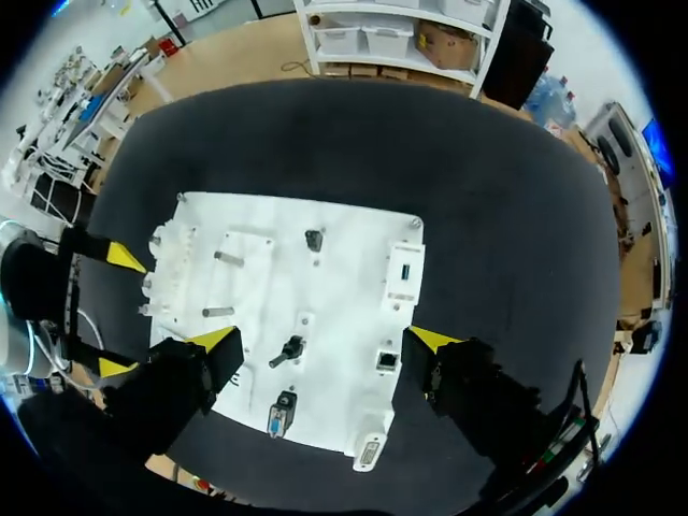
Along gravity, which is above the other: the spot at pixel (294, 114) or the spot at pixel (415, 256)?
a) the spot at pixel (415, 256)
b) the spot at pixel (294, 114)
a) the spot at pixel (415, 256)
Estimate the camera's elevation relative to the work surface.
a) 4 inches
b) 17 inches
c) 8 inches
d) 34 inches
c) 8 inches
